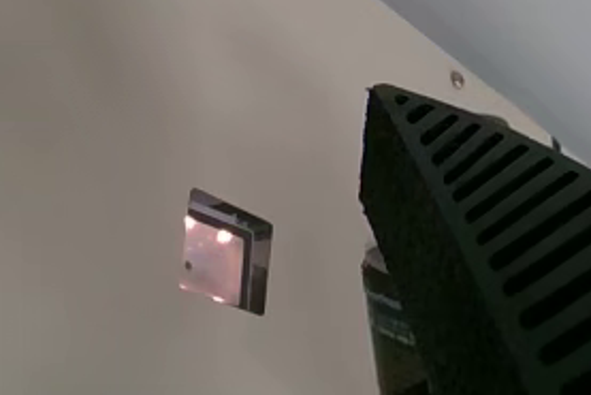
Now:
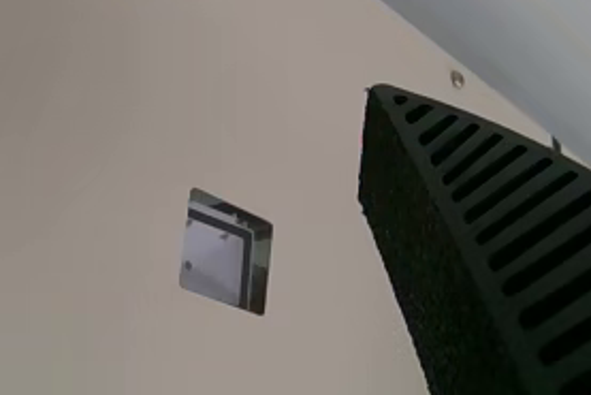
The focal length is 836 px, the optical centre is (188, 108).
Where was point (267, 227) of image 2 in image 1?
[267, 227]
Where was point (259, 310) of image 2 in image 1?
[258, 311]
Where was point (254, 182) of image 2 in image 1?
[254, 183]
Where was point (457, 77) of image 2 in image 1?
[457, 78]
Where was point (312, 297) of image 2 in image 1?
[311, 298]
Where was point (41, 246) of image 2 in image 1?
[40, 247]
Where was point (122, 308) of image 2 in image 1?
[121, 309]
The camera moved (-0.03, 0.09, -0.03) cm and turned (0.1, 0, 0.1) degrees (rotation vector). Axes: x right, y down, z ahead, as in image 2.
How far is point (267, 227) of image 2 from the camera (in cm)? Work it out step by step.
In image 1: (267, 227)
Lens distortion: small
Without the rotation = (267, 227) rotated by (-0.1, 0, -0.1) degrees = (267, 228)
Disparity in y = 228 - 227 = 1 px, too small to triangulate
Depth ≈ 46.3 cm
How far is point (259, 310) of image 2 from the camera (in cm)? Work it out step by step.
In image 1: (258, 311)
Lens distortion: small
Without the rotation = (258, 311) rotated by (-0.1, 0, -0.1) degrees = (258, 312)
Disparity in y = 312 - 310 = 2 px, too small to triangulate
Depth ≈ 44.2 cm
